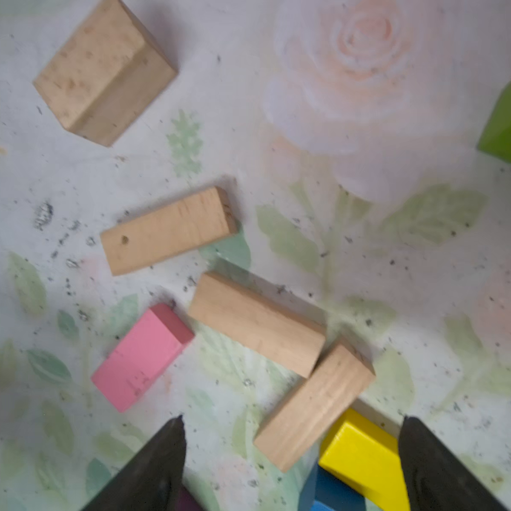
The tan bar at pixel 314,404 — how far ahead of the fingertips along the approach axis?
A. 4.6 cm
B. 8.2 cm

A. 4.6 cm

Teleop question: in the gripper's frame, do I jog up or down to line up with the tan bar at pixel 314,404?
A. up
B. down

B. down

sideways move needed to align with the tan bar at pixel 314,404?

1.3 cm right

